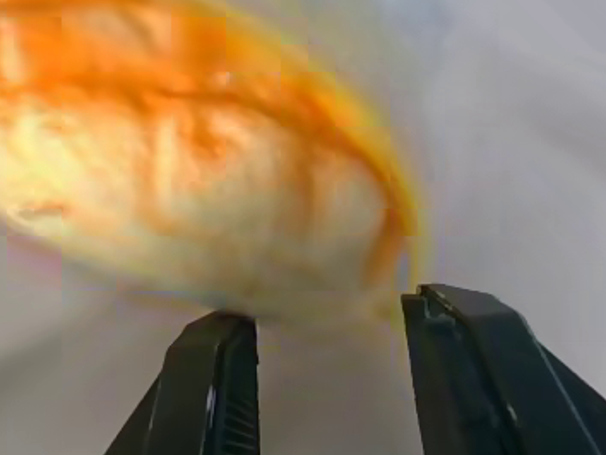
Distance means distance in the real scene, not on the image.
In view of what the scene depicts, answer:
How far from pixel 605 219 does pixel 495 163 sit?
34 millimetres

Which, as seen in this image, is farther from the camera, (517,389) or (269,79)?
(269,79)

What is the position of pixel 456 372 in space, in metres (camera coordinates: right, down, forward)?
(0.016, 0.015, 0.071)

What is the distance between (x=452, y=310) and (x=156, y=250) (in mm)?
36

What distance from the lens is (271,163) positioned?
0.081 meters

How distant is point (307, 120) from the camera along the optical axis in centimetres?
8.6

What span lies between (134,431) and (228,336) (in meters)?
0.016

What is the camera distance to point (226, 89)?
3.27 inches

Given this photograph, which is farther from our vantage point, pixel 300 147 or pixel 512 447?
pixel 300 147

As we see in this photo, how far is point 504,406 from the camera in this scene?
0.213 feet

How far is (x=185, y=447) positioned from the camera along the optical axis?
0.213 ft

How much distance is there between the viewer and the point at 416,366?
0.272ft

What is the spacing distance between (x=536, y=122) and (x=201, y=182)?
162 mm

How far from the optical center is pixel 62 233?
0.077 m

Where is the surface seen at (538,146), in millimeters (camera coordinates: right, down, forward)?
(71, -24, 205)

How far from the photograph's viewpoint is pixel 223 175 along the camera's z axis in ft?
0.255

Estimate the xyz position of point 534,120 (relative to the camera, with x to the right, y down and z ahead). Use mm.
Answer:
(72, -33, 213)

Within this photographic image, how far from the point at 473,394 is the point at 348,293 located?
0.027 metres

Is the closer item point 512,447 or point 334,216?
point 512,447

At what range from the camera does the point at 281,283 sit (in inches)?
3.35

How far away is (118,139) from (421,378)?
46 millimetres
